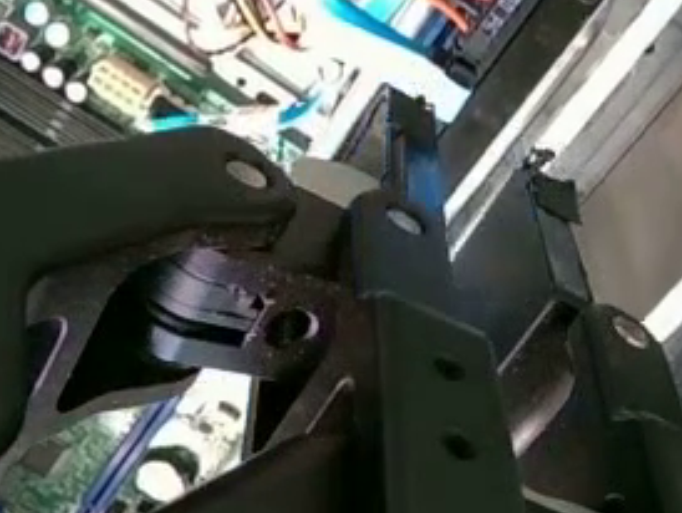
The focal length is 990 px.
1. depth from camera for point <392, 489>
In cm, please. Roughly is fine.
7cm.
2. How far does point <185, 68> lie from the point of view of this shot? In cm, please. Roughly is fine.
36cm.
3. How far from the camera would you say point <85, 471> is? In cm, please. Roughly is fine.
44cm.
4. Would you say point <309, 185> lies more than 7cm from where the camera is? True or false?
True.
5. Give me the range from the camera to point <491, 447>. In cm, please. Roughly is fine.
8cm.
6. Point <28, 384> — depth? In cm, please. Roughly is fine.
7cm.
